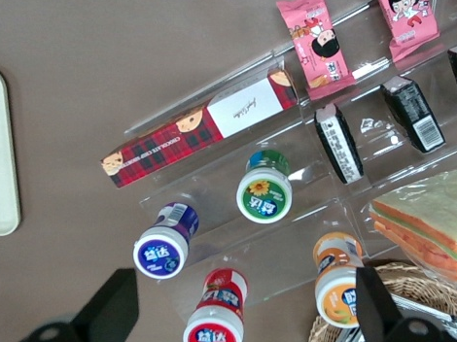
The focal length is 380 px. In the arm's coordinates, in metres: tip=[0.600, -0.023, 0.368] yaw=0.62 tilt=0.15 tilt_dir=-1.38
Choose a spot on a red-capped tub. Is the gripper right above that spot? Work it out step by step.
Red-capped tub: at (216, 333)
Where the gripper would land: (283, 113)
Error right in the picture: about -0.056 m
Error up in the picture: about -0.166 m
Picture right, in the arm's axes = (cos(yaw), sin(yaw)) = (cos(0.62), sin(0.62)) = (0.814, 0.581)
Picture up, in the arm's axes = (-sin(yaw), cos(yaw)) = (-0.581, 0.814)
Move = error right * picture right + error up * picture up = -0.056 * (0.814, 0.581) + (-0.166) * (-0.581, 0.814) = (0.051, -0.168) m
Goal = tip + move = (0.600, -0.023) + (0.051, -0.168) = (0.651, -0.191) m
Length of the move = sqrt(0.051^2 + (-0.168)^2) = 0.176 m
Lined up (within 0.02 m)? 0.176 >= 0.02, so no
